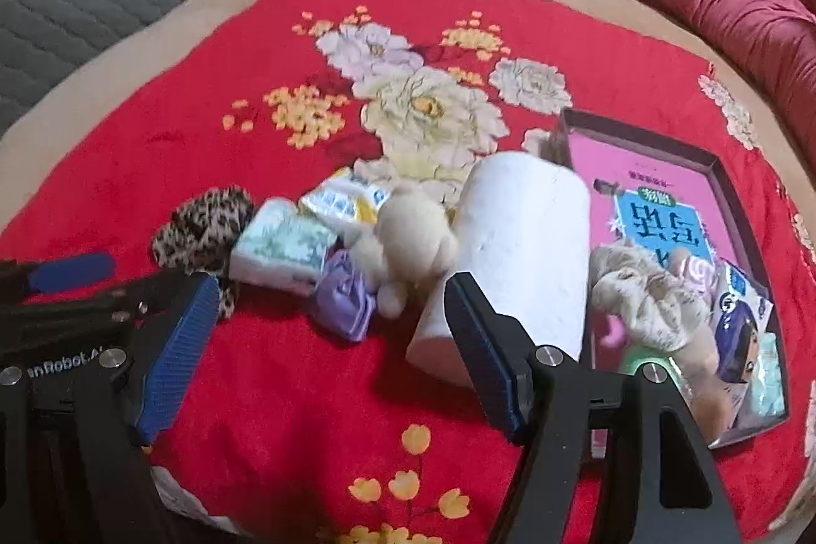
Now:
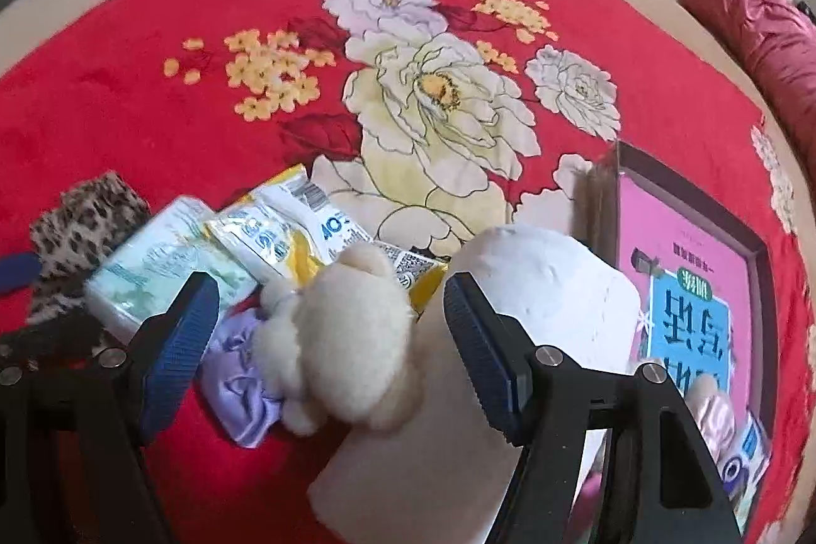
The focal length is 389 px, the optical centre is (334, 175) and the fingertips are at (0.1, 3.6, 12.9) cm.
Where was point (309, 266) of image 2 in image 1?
[371, 216]
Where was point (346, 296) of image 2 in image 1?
[403, 206]
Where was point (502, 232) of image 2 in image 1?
[483, 162]
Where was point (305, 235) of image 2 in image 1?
[364, 199]
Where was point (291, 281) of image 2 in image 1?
[363, 223]
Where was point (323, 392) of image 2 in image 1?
[404, 261]
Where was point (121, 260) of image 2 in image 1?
[249, 234]
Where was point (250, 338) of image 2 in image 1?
[347, 257]
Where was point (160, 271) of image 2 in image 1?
[277, 234]
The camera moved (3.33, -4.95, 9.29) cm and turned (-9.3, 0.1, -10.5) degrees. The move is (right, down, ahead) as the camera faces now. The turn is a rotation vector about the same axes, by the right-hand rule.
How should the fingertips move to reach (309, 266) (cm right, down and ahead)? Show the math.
In image 1: (371, 216)
Lens distortion: small
With the camera's turn undone = (371, 216) rotated by (9.3, -0.1, 10.5) degrees = (368, 159)
Disparity in y = 159 - 266 = -107 px
Pixels from centre = 159 - 175 = -16 px
Depth = (focal length * move down - pixels from centre * move ahead) / disparity = (389 * (-4.95) - (-16) * 9.29) / (-107) = (-1925.55 - (-148.64)) / (-107) = -1776.91 / (-107) = 16.6 cm
Right of the camera = (x - centre x) * depth / focal length = (309 - 334) * 16.6 / 389 = -1.1 cm
Down from the camera = (y - centre y) * depth / focal length = (266 - 175) * 16.6 / 389 = 3.9 cm
Offset = (right, down, depth) - fingertips = (-1.1, 3.9, 16.6) - (0.1, 3.6, 12.9) = (-1.2, 0.3, 3.7) cm
Between the fingers? no
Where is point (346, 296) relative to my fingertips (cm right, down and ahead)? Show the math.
In image 1: (403, 206)
Lens distortion: small
With the camera's turn undone = (403, 206) rotated by (9.3, -0.1, 10.5) degrees = (401, 155)
Disparity in y = 155 - 296 = -141 px
Pixels from centre = 155 - 175 = -20 px
Depth = (focal length * move down - pixels from centre * move ahead) / disparity = (389 * (-4.95) - (-20) * 9.29) / (-141) = (-1925.55 - (-185.8)) / (-141) = -1739.75 / (-141) = 12.3 cm
Right of the camera: about 0.4 cm
Down from the camera: about 4.0 cm
Offset = (right, down, depth) - fingertips = (0.4, 4.0, 12.3) - (0.1, 3.6, 12.9) = (0.3, 0.4, -0.6) cm
Between the fingers? yes
